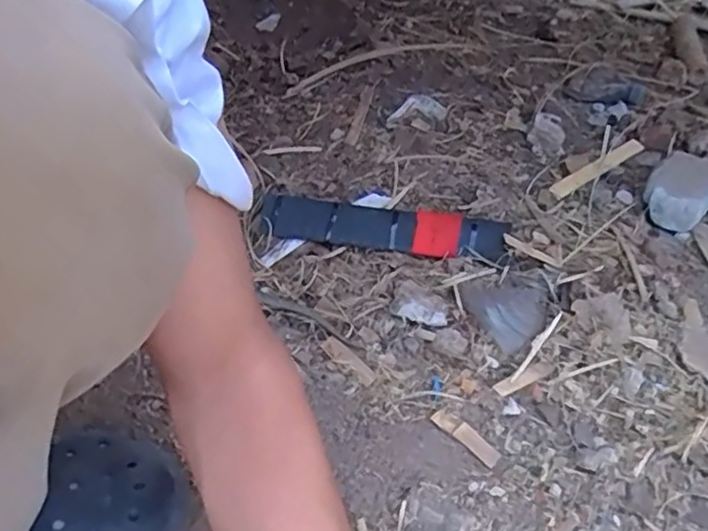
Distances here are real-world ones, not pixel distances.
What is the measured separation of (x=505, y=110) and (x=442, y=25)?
26.4 cm

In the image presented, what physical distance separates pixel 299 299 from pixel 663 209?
0.449 meters

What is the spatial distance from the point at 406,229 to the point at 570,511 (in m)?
0.344

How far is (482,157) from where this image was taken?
0.869 metres

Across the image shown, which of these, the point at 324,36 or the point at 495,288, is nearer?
the point at 495,288

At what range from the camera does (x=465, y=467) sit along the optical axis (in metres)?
0.544

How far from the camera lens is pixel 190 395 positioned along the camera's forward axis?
371 millimetres

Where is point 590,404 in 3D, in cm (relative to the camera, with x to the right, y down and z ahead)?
(22.3, 13.1, 58.1)

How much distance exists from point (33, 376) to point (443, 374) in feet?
1.504

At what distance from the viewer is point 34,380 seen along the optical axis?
0.196m

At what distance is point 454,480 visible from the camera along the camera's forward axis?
0.535 meters

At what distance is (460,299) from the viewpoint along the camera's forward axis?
25.92 inches

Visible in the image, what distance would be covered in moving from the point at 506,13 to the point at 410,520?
0.965 metres

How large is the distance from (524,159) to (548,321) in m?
0.312

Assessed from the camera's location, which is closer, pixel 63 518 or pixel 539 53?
pixel 63 518

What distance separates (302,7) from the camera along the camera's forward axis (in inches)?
48.14

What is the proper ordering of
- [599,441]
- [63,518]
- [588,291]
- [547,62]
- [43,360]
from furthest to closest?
[547,62] → [588,291] → [599,441] → [63,518] → [43,360]

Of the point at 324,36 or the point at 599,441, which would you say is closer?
the point at 599,441

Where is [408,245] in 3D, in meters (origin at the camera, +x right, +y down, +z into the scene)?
(0.062, -0.023, 0.714)

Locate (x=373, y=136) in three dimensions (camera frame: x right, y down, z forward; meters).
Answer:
(0.029, -0.184, 0.906)

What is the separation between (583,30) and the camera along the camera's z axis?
3.636ft

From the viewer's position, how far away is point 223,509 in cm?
37.1

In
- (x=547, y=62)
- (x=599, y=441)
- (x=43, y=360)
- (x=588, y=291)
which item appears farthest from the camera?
(x=547, y=62)
